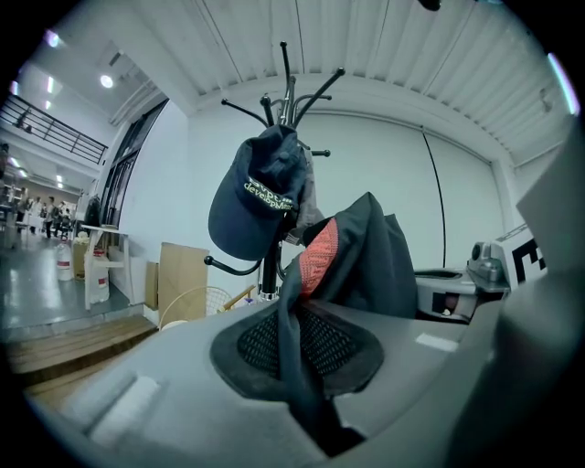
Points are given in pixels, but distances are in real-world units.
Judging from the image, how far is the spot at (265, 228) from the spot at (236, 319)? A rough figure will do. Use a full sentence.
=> From the spot at (265, 228) to the spot at (236, 319) it is 16 centimeters.
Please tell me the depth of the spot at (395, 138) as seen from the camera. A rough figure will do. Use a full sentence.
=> Seen from the camera, the spot at (395, 138) lies at a depth of 112 centimeters.
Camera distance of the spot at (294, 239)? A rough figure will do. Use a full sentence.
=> The range from the camera to the spot at (294, 239) is 30 centimeters.
